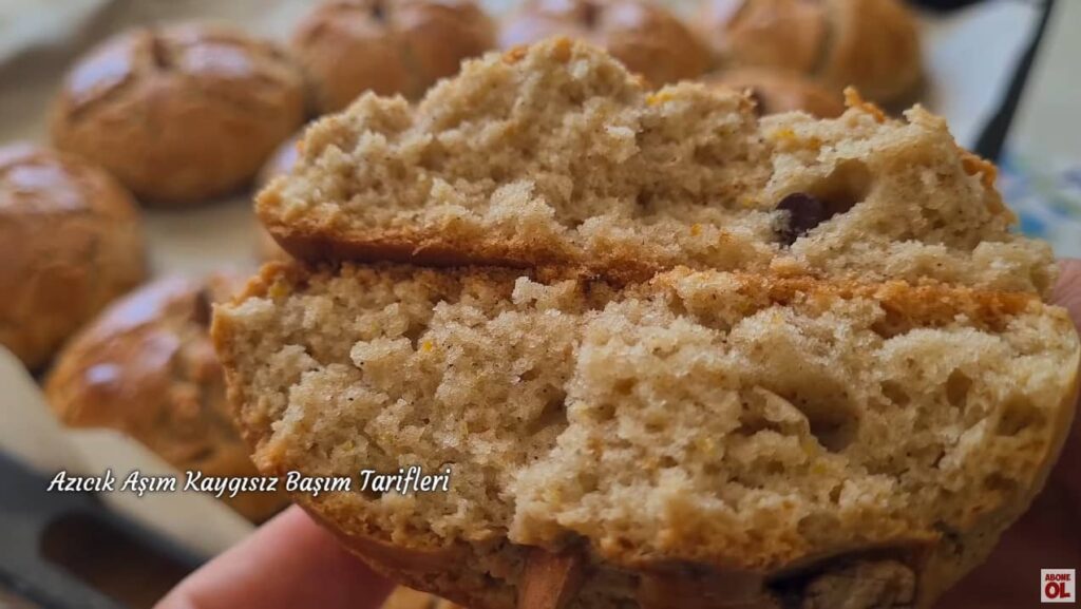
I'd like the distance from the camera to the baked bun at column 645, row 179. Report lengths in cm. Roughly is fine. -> ~17 centimeters.
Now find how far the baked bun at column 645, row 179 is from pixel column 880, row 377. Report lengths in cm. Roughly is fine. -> ~4 centimeters.
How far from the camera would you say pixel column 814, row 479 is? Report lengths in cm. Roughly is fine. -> ~15 centimeters.
